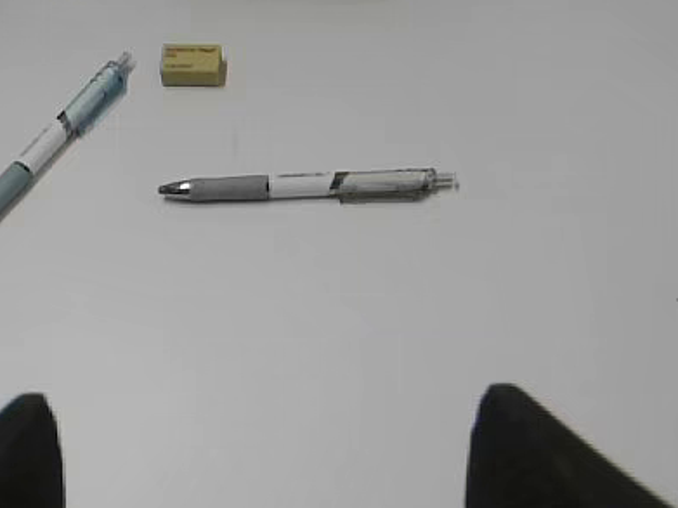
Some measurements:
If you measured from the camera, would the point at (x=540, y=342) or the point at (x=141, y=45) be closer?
point at (x=540, y=342)
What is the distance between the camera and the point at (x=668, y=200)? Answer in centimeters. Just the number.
42.7
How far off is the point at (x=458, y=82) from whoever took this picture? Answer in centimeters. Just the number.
46.8
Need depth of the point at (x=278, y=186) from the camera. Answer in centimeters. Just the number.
41.4
